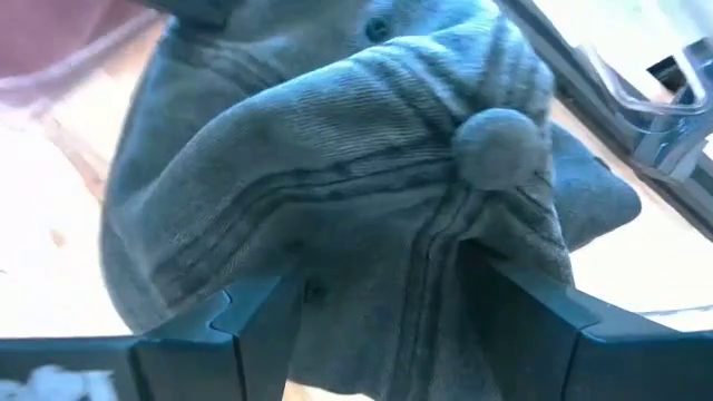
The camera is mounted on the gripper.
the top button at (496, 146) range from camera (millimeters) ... 78
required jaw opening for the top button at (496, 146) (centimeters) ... 1.8
